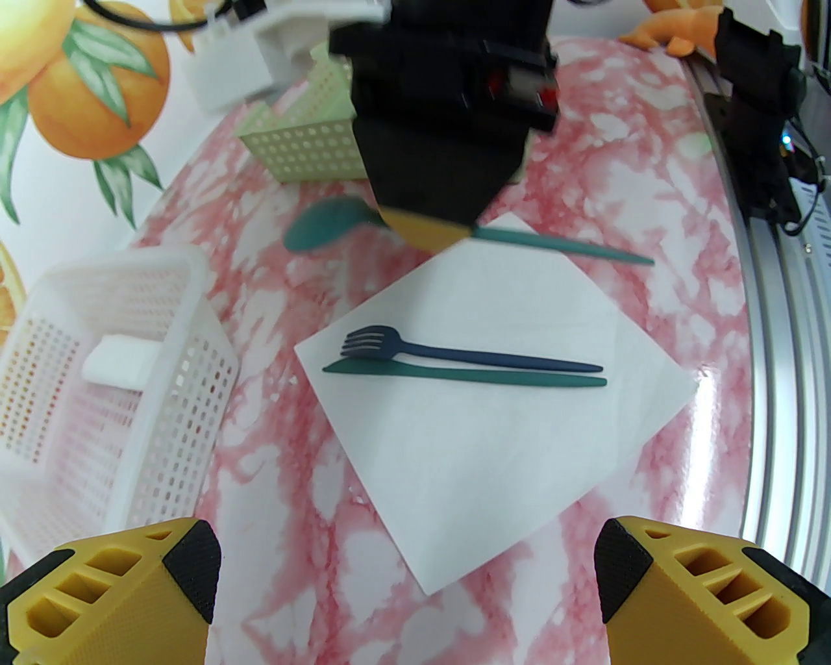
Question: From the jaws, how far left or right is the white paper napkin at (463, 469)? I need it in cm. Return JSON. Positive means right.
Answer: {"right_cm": 4.4}

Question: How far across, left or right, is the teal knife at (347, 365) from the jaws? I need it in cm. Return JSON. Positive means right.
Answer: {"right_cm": -2.6}

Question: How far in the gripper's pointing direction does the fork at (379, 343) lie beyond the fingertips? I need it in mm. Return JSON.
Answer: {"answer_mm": 196}

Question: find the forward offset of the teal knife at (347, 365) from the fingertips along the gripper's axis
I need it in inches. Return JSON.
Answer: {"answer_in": 7.9}

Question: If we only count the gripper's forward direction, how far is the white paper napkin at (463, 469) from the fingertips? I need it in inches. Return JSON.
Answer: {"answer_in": 4.8}

